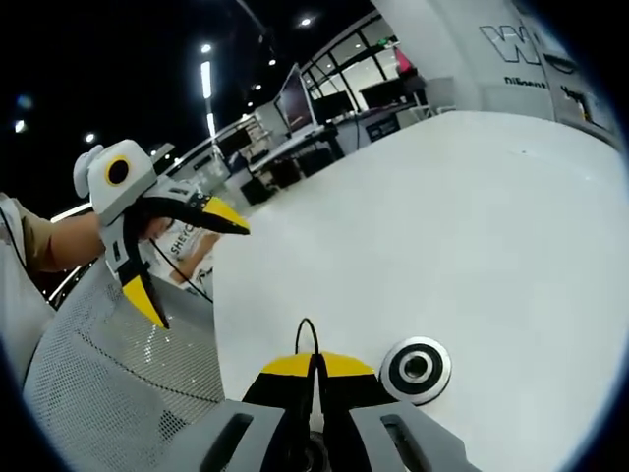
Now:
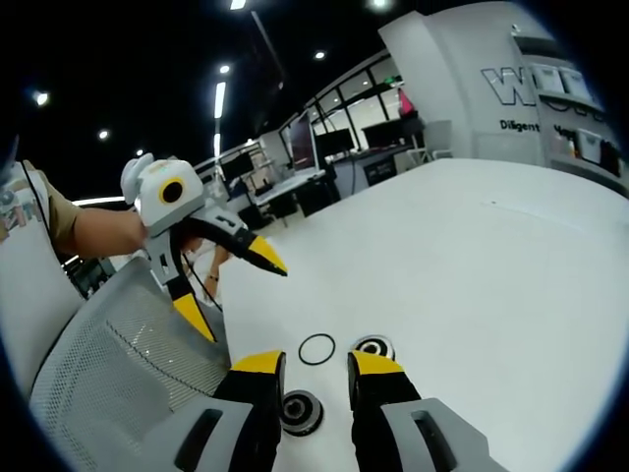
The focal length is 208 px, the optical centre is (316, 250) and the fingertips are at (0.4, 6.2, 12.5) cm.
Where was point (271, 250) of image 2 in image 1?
[229, 208]
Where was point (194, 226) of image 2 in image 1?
[149, 206]
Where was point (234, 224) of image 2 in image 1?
[187, 192]
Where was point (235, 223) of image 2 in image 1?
[188, 190]
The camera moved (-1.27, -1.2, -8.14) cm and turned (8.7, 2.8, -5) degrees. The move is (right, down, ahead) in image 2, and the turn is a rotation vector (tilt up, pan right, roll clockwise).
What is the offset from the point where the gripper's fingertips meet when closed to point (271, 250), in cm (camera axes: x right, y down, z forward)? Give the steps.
Same point in image 1: (229, 208)
Lens distortion: small
Corrected for the turn = (229, 208) rotated by (-8.7, -2.8, 5) degrees = (222, 232)
Shift in x = 222 − 271 = -49 px
Pixels from centre = 222 − 316 = -94 px
Depth = (focal length × move right − pixels from centre × move ahead) / shift = (208 × (-1.27) − (-94) × (-8.14)) / (-49) = (-264.16 − 765.16) / (-49) = -1029.32 / (-49) = 21.0 cm
Right of the camera = (x − centre x) × depth / focal length = (271 − 316) × 21.0 / 208 = -4.5 cm
Down from the camera = (y − centre y) × depth / focal length = (250 − 250) × 21.0 / 208 = 0.0 cm
From the fingertips = (right, down, depth) − fingertips = (-4.5, 0.0, 21.0) − (0.4, 6.2, 12.5) = (-4.9, -6.2, 8.5) cm
Between the fingers? no
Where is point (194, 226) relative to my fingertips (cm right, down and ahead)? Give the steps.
Same point in image 1: (149, 206)
Lens distortion: too large to triangulate
Estimated depth ≈ 20.5 cm
Right of the camera ≈ -13.9 cm
Down from the camera ≈ -2.6 cm
From the fingertips = (right, down, depth) − fingertips = (-13.9, -2.6, 20.5) − (0.4, 6.2, 12.5) = (-14.3, -8.8, 8.0) cm
Between the fingers? no
